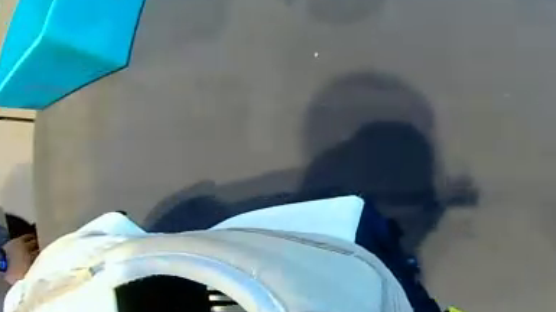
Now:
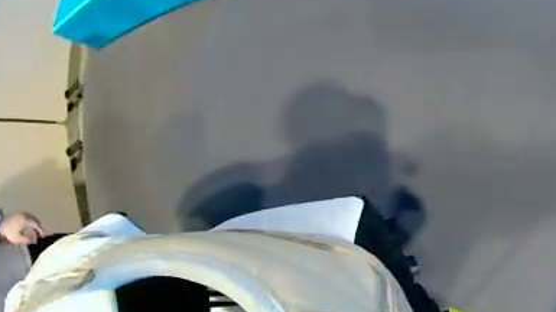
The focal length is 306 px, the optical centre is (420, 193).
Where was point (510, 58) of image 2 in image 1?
[509, 211]
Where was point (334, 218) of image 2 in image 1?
moved
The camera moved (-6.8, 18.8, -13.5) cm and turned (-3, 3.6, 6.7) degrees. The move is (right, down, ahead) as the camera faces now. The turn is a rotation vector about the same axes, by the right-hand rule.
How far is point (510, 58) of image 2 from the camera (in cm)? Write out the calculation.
Same point in image 1: (509, 211)
Lens distortion: too large to triangulate
Depth by eye ≈ 39.7 cm
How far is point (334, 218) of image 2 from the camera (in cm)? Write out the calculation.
Same point in image 1: it moved, so can't triangulate
Depth by eye ≈ 11.5 cm
